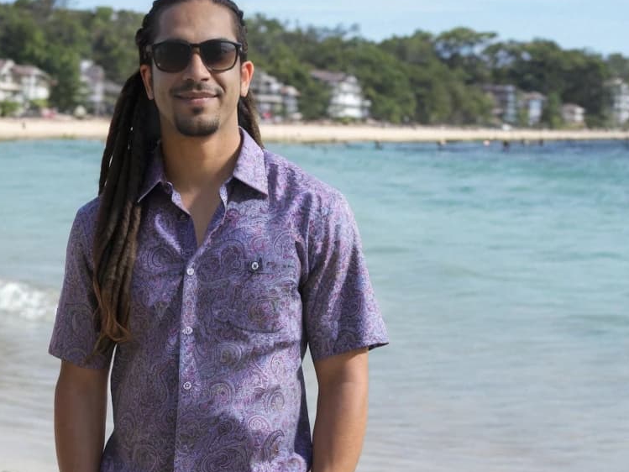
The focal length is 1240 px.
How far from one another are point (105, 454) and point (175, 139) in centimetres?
53

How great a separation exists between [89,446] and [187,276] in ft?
1.19

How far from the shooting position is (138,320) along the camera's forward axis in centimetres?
195

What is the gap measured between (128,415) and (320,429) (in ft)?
1.01

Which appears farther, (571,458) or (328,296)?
(571,458)

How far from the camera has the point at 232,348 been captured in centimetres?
191

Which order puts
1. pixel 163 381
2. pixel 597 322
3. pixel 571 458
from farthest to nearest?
pixel 597 322, pixel 571 458, pixel 163 381

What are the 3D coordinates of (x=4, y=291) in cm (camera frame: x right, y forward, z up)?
(-283, 1134, -50)

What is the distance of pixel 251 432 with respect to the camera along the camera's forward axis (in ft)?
6.26

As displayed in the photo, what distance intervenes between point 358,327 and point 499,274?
12251 millimetres

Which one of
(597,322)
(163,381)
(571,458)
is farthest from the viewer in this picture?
(597,322)

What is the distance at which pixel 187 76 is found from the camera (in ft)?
6.63

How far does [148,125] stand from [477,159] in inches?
2876

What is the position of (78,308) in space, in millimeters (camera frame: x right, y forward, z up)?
(-389, 2048, -120)

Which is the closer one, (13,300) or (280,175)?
(280,175)

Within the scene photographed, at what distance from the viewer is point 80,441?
2046 mm

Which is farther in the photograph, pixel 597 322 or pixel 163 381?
pixel 597 322

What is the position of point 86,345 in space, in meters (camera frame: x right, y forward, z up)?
(-0.38, 2.05, -0.18)

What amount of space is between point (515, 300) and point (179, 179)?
10049mm

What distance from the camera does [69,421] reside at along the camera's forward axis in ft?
6.81

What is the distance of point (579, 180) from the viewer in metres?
43.7

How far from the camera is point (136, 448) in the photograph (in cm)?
196

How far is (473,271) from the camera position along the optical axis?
14.1 m
